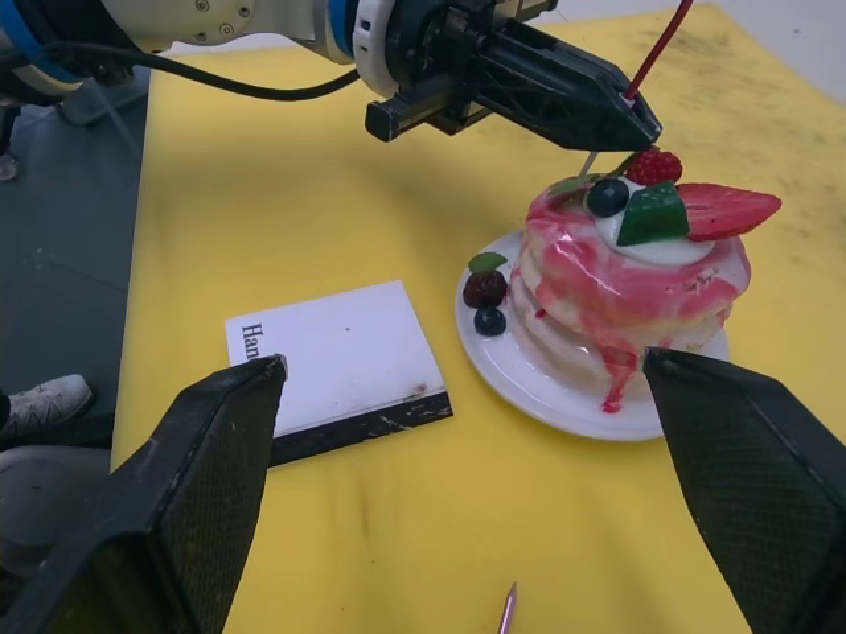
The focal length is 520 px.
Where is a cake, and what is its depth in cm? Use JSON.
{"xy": [632, 263], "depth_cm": 17.4}
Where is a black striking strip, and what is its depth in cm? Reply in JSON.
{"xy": [410, 415], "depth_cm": 21.0}
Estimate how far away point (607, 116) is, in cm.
18.6
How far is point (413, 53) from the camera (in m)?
0.20
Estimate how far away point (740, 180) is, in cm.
32.6
